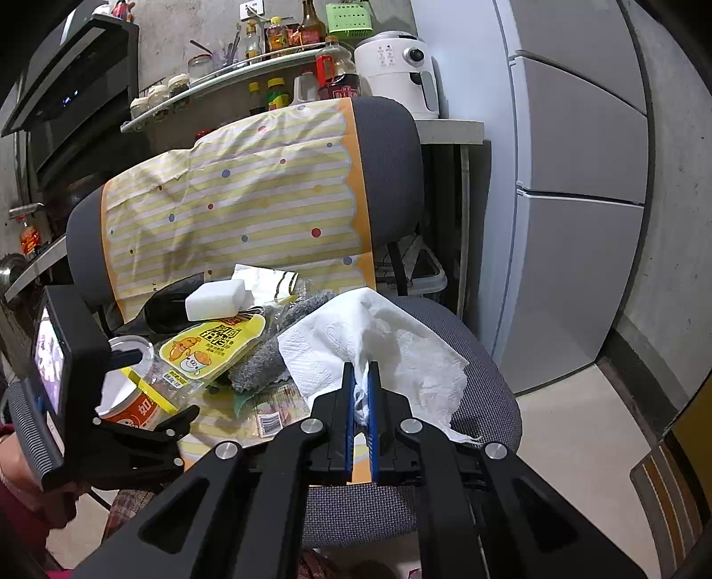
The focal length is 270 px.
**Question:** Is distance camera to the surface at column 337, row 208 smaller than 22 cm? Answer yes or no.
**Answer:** No

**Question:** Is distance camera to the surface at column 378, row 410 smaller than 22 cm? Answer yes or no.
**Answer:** Yes

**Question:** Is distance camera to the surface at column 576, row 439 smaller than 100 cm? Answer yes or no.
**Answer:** Yes

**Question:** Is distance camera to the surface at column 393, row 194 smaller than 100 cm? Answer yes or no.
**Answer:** Yes

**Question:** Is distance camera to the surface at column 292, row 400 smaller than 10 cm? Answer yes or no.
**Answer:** No

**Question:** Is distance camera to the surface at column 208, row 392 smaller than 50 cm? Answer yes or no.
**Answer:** Yes

